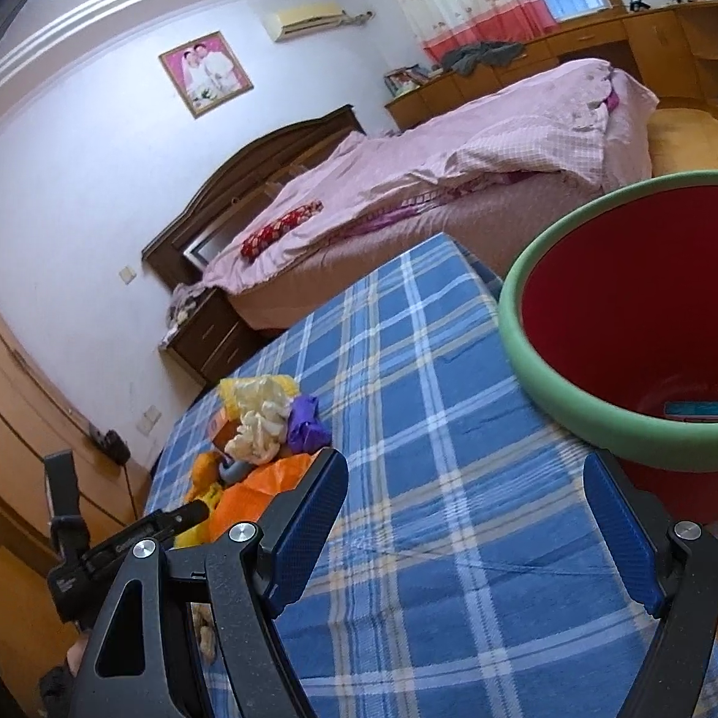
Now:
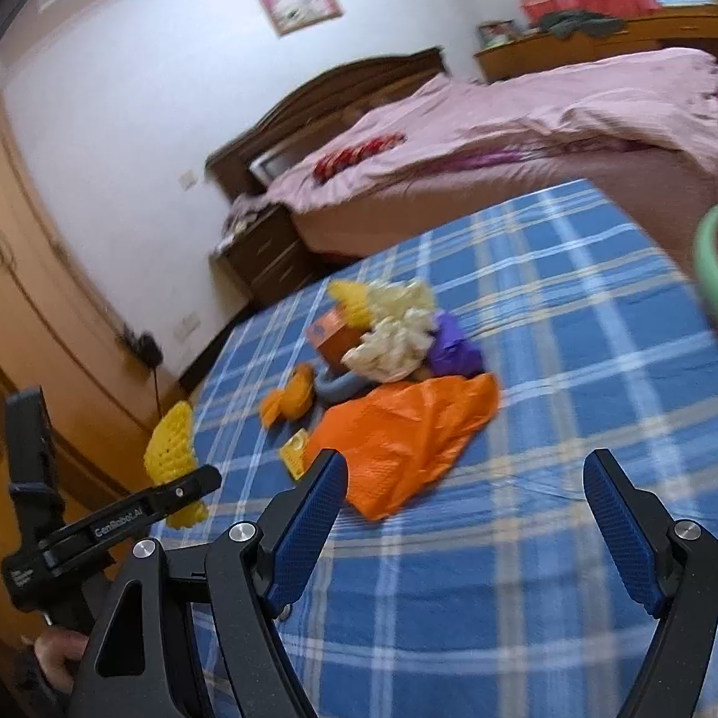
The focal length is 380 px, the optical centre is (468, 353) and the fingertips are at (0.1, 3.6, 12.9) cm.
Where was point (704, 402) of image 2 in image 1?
[500, 452]
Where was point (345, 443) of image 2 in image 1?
[230, 519]
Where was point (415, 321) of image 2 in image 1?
[267, 412]
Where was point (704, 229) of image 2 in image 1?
[511, 270]
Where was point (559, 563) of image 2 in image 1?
[371, 607]
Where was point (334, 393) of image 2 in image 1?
[231, 476]
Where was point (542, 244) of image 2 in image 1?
[390, 313]
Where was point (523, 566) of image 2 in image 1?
[347, 609]
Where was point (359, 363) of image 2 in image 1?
[237, 451]
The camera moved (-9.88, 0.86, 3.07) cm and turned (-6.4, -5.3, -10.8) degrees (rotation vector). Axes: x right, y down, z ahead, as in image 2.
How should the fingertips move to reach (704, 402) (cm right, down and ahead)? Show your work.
Match in image 1: (500, 452)
Lens distortion: too large to triangulate
Depth ≈ 17.2 cm
Right of the camera ≈ 12.5 cm
Down from the camera ≈ 2.6 cm
From the fingertips = (right, down, depth) - fingertips = (12.5, 2.6, 17.2) - (0.1, 3.6, 12.9) = (12.4, -1.0, 4.3) cm
Between the fingers? no
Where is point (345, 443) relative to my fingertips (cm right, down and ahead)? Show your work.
Match in image 1: (230, 519)
Lens distortion: too large to triangulate
Depth ≈ 22.1 cm
Right of the camera ≈ -7.6 cm
Down from the camera ≈ 5.6 cm
From the fingertips = (right, down, depth) - fingertips = (-7.6, 5.6, 22.1) - (0.1, 3.6, 12.9) = (-7.7, 2.0, 9.2) cm
Between the fingers? no
